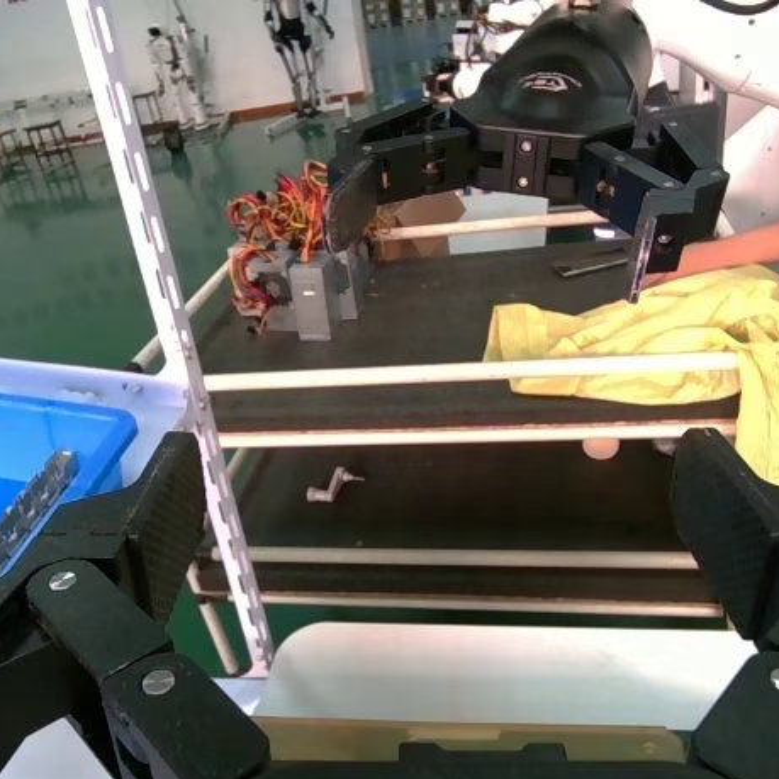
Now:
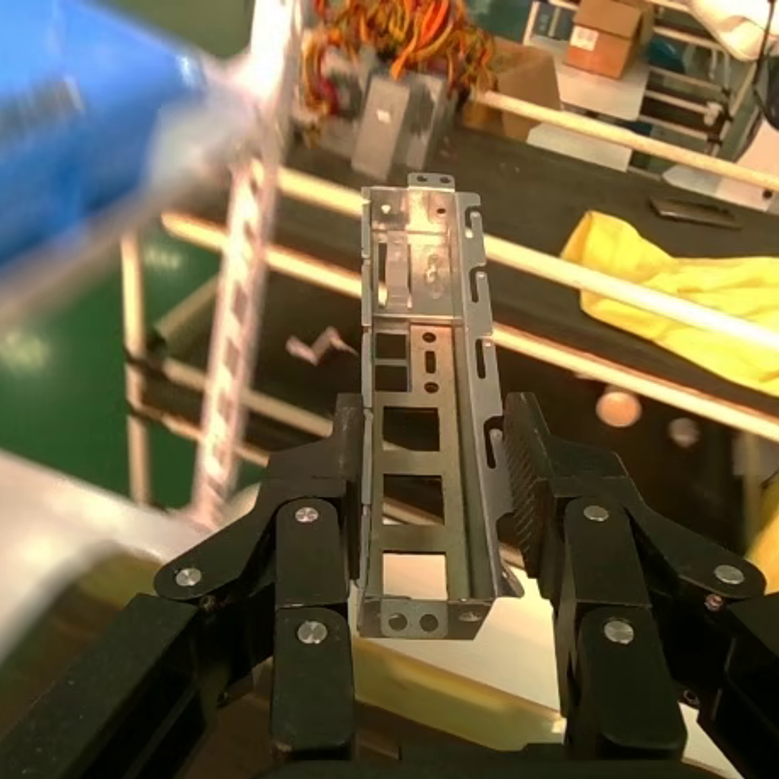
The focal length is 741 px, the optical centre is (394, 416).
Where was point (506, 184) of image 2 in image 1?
[430, 301]
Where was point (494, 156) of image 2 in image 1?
[415, 280]
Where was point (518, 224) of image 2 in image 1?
[445, 334]
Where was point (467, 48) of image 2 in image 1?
[356, 215]
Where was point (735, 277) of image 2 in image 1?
[623, 318]
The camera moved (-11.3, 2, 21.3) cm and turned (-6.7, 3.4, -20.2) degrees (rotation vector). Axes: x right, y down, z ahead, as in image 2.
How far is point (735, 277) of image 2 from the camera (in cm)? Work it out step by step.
Match in image 1: (623, 318)
Lens distortion: small
Without the rotation = (623, 318) rotated by (6.7, -3.4, 20.2) degrees = (614, 311)
Disparity in x = 614 - 735 = -121 px
Pixels from centre = 614 - 394 = 220 px
Depth = (focal length * move right - pixels from centre * move ahead) / disparity = (741 * (-11.3) - 220 * 21.3) / (-121) = (-8373.3 - 4686) / (-121) = -13059.3 / (-121) = 107.9 cm
